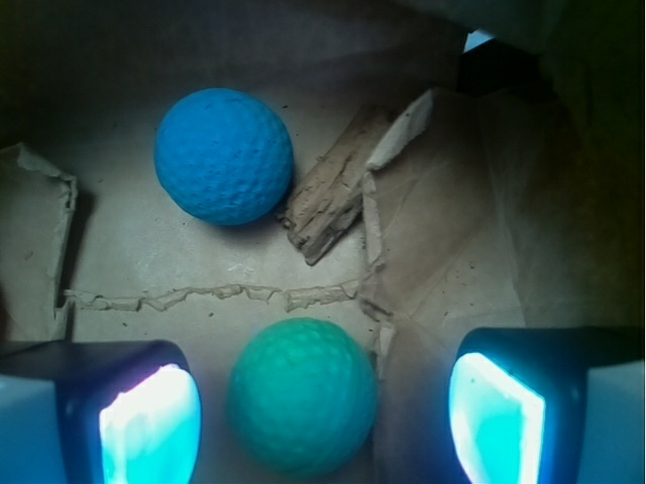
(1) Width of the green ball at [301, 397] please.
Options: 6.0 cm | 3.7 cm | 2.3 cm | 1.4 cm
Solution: 3.7 cm
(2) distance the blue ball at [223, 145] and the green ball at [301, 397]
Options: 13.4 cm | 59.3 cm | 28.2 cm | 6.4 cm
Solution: 6.4 cm
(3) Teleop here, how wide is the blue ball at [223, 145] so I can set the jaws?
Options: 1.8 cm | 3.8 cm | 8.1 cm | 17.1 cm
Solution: 3.8 cm
